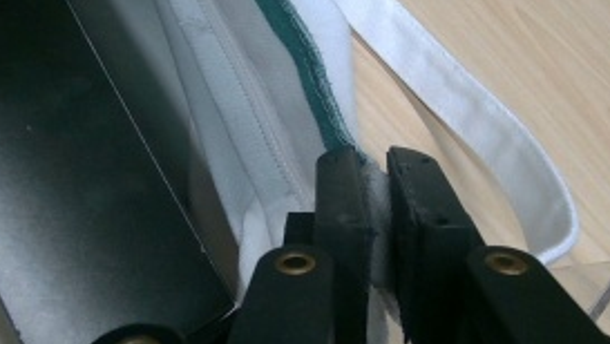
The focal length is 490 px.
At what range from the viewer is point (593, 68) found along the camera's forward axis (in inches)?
10.06

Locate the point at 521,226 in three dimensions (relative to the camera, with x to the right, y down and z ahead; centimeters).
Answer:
(9.9, 2.5, 21.7)

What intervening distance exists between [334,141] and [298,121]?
0.013 m

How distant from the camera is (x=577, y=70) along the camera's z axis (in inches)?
9.96

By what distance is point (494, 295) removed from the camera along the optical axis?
6.4 centimetres

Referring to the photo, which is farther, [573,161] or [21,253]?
[573,161]

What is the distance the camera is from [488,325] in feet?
0.208

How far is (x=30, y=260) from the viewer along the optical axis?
0.123m

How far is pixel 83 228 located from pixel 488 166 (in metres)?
0.174

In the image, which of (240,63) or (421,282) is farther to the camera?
(240,63)

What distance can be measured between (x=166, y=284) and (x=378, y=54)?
15.1 centimetres

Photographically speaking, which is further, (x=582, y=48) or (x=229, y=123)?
(x=582, y=48)

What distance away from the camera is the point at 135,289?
0.125m

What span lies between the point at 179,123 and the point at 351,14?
102mm

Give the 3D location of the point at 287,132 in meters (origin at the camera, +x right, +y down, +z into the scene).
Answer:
(-0.005, -0.010, 0.128)

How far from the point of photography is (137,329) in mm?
63

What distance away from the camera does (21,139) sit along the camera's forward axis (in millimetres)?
130

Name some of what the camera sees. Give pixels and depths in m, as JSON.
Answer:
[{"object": "black box", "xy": [25, 123], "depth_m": 0.131}]
